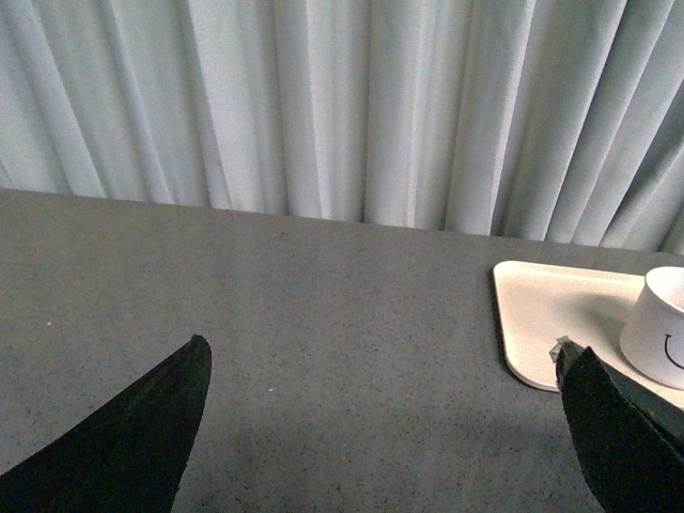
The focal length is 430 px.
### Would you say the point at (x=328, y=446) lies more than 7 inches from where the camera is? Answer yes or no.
yes

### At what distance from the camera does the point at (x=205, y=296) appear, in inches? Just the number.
21.0

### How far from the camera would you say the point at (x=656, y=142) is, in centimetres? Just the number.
56.5

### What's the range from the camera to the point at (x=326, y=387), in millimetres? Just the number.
408

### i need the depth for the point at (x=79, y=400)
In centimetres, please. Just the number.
38.8

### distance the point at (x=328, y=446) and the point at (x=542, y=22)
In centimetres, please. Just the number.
54.4

